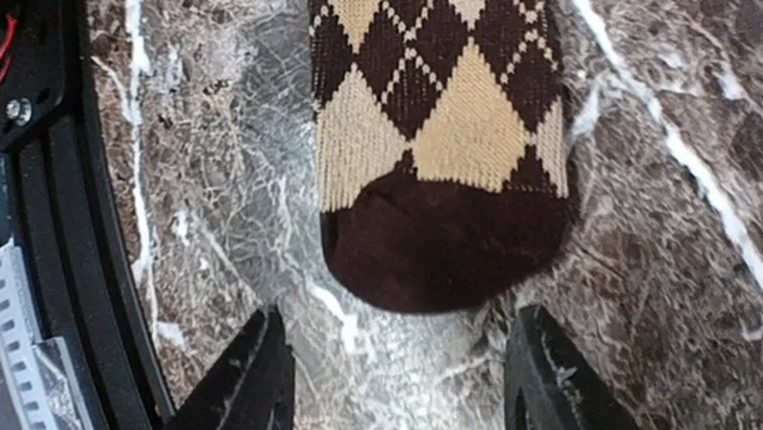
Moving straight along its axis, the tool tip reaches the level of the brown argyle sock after 2 inches.
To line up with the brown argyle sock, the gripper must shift right.
